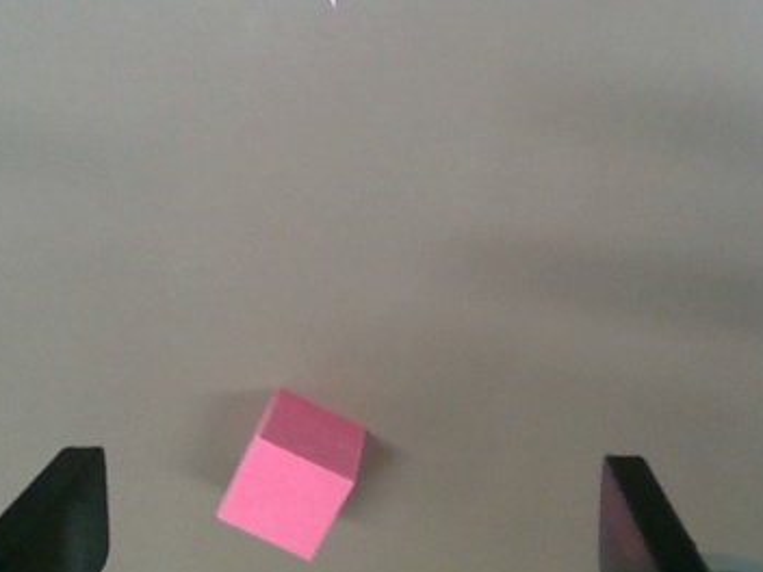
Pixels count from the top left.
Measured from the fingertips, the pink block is 33 cm away.
